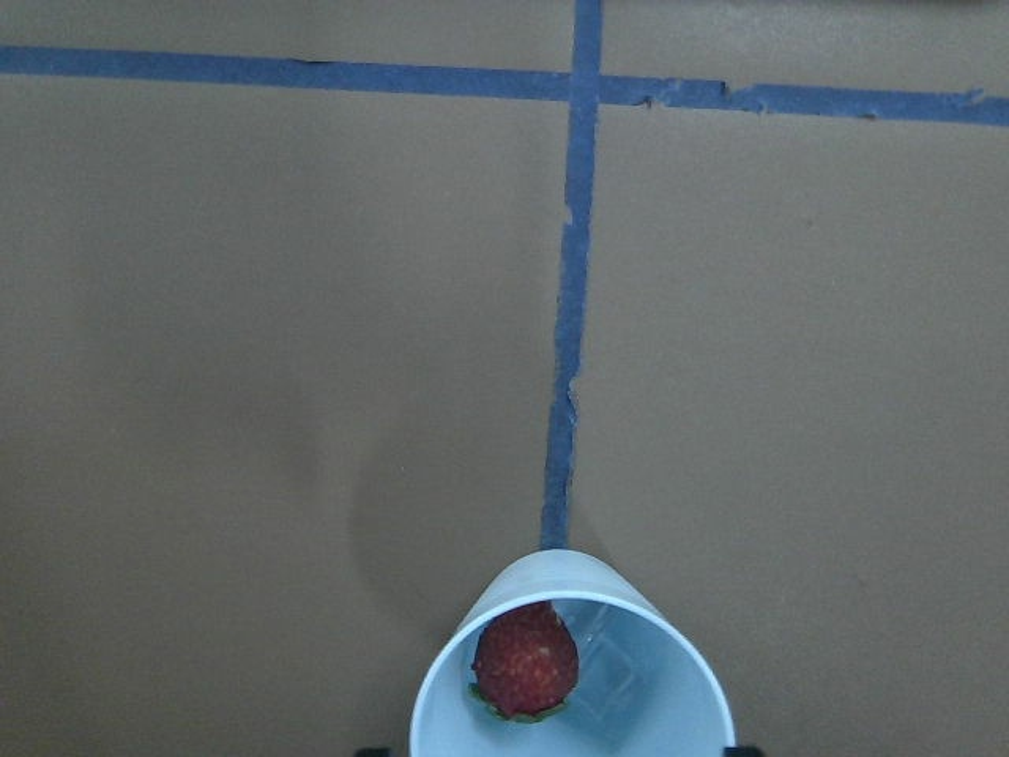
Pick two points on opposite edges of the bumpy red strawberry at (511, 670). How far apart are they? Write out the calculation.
True size ≈ 3.4 cm
Edge pixels: (475, 689), (572, 640)
Size in the image = √((572 - 475)² + (689 - 640)²) = 109 px
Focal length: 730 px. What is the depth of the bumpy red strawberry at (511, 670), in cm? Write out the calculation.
Depth = focal length × true size / size in the image = 730 × 3.4 / 109 = 22.8 cm
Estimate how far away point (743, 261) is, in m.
0.253
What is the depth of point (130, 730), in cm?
26.2
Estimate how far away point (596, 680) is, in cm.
24.6
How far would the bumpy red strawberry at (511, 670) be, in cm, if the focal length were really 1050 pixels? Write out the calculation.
Depth = focal length × true size / size in the image = 1050 × 3.4 / 109 = 32.8 cm
